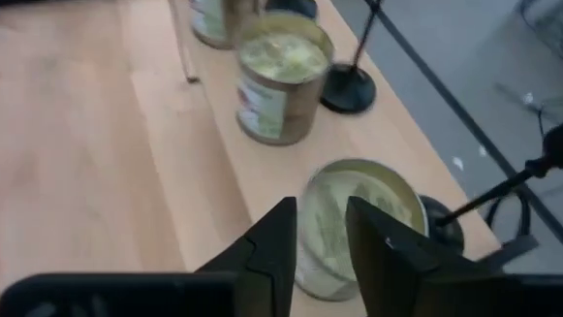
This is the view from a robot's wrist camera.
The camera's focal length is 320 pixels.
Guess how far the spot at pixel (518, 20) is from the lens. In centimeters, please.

roughly 214.0 cm

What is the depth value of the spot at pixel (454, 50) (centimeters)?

roughly 192.2 cm

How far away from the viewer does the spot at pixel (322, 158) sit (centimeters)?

roughly 29.9 cm

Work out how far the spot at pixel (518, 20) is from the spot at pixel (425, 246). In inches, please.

roughly 110.6 in

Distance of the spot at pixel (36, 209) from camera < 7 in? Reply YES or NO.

NO

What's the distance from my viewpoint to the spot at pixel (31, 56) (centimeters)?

roughly 50.3 cm

